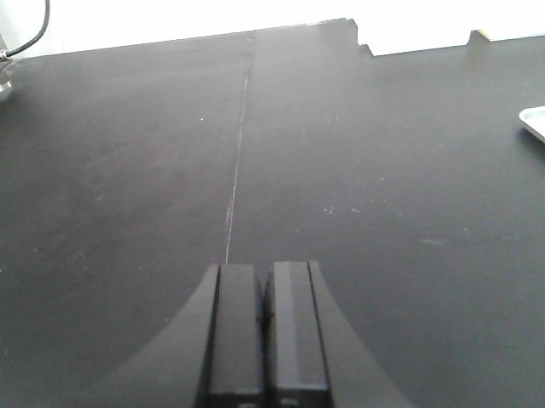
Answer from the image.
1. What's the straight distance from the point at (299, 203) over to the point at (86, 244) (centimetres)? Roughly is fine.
Roughly 18 centimetres.
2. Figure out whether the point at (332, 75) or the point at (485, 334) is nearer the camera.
It's the point at (485, 334).
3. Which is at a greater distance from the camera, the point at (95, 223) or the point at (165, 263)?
The point at (95, 223), it's more distant.
